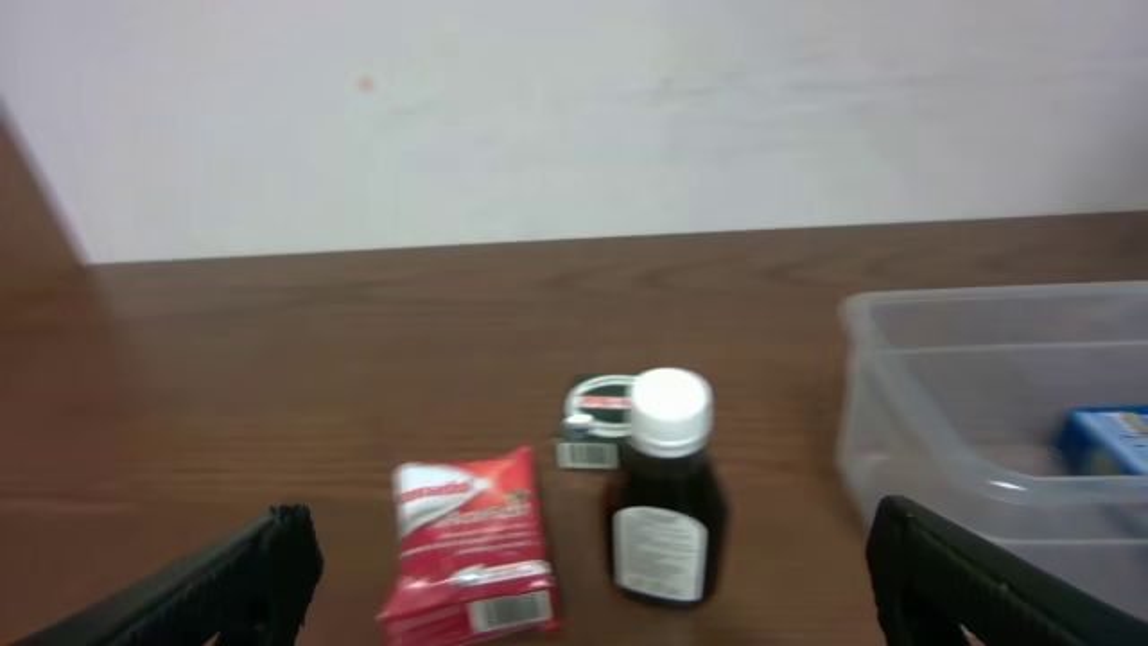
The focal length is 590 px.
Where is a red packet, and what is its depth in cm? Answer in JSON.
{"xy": [470, 566], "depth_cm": 24.1}
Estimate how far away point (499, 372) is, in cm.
42.3
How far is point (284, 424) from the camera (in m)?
0.385
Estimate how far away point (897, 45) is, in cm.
52.3
